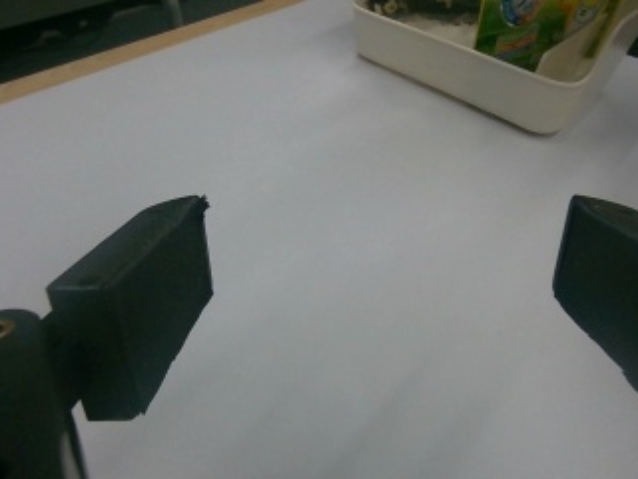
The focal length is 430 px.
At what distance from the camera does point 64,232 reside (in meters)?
0.272

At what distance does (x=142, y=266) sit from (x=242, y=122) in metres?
0.298

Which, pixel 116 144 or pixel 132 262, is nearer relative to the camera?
pixel 132 262

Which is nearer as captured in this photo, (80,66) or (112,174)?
(112,174)

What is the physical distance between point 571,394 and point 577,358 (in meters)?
0.021

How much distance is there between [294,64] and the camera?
420 mm

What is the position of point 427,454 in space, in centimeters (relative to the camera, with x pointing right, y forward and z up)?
(4.7, 18.3, -9.3)

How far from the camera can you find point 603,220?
0.079 meters

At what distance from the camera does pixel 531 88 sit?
0.317 metres

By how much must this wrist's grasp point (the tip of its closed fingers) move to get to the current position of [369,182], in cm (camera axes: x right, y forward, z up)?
(2.3, 19.7, 3.5)

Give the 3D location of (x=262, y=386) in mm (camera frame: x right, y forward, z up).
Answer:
(-26, 205, -69)

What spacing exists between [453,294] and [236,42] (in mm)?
352

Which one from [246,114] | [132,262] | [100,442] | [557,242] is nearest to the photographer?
[132,262]

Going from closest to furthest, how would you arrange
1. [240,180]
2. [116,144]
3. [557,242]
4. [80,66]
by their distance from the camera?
[557,242]
[240,180]
[116,144]
[80,66]

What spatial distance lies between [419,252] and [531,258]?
0.227ft

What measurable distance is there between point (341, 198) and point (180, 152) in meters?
0.126

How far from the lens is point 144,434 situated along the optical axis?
0.192 meters

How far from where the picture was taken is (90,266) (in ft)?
0.237

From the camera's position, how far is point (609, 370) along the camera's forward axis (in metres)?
0.206

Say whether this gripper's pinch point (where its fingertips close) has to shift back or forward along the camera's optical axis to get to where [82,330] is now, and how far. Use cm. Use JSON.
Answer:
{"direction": "back", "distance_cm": 3.9}

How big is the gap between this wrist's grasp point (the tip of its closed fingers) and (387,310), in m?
0.135

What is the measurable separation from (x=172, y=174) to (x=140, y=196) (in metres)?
0.028

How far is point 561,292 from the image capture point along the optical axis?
3.60 inches

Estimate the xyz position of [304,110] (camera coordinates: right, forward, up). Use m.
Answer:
(-0.012, 0.366, 0.108)

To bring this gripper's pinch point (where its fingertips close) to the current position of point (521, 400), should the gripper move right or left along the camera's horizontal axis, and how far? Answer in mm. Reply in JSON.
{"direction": "right", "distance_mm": 82}

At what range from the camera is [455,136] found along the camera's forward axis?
1.124ft

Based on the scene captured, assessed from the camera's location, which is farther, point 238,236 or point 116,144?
point 116,144
